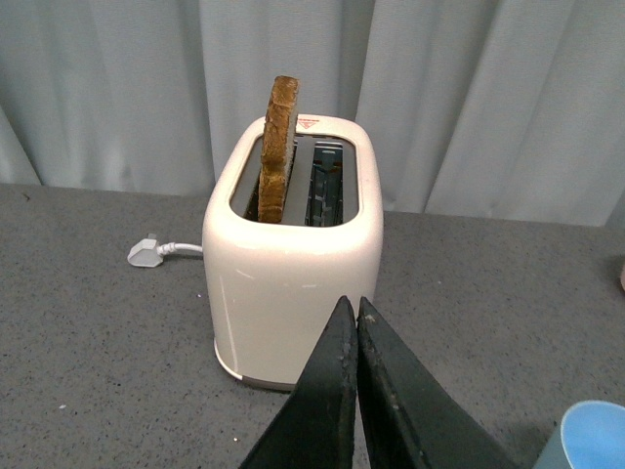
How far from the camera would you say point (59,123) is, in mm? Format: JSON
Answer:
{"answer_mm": 533}
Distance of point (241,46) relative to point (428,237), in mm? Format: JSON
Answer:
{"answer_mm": 337}
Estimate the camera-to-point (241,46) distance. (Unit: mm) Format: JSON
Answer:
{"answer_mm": 448}
